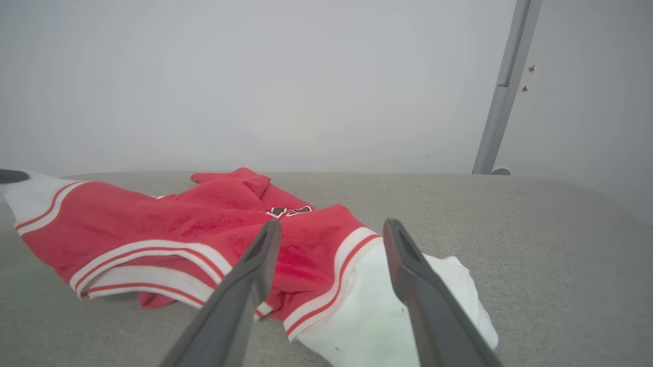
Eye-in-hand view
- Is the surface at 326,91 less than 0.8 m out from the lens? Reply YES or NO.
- YES
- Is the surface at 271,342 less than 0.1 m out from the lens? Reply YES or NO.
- NO
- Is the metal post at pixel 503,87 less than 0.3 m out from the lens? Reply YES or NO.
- NO
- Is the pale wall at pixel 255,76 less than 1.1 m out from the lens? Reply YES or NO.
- YES
